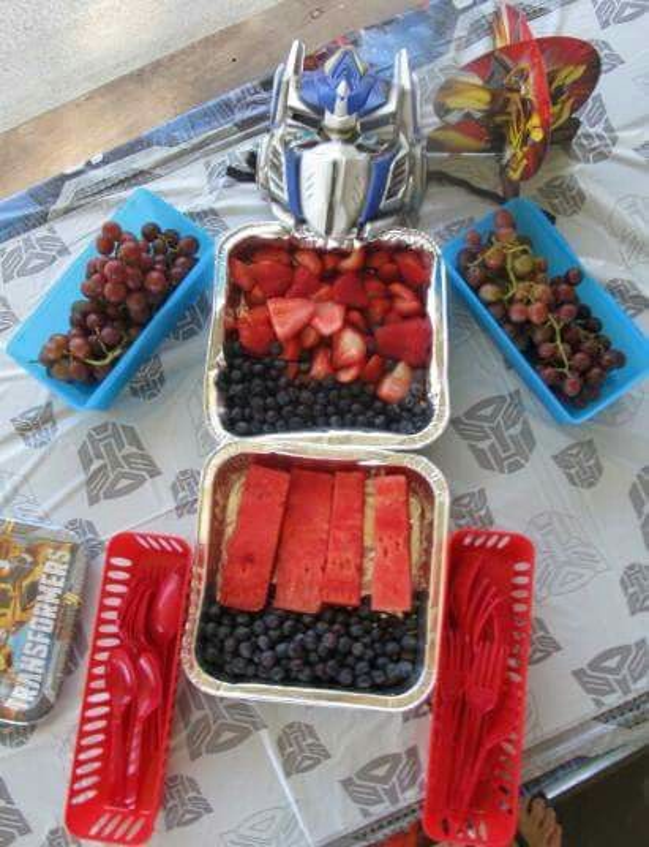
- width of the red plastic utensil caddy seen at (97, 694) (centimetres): 7
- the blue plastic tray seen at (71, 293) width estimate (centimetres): 11
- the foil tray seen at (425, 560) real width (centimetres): 21
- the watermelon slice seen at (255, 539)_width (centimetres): 4
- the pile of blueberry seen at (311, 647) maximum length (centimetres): 18
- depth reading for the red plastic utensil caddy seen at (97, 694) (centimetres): 102
